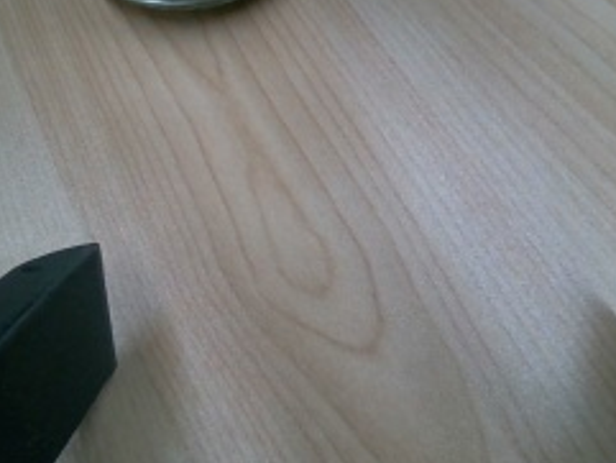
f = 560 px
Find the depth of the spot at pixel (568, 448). 12.0 centimeters from the camera.
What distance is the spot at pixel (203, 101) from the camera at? I'd estimate 16.4 centimeters.
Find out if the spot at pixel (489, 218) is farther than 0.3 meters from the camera nope
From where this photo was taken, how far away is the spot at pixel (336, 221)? That's 14.6 centimeters.
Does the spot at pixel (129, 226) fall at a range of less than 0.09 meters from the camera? nope
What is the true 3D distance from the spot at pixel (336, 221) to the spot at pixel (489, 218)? About 4.1 centimeters.
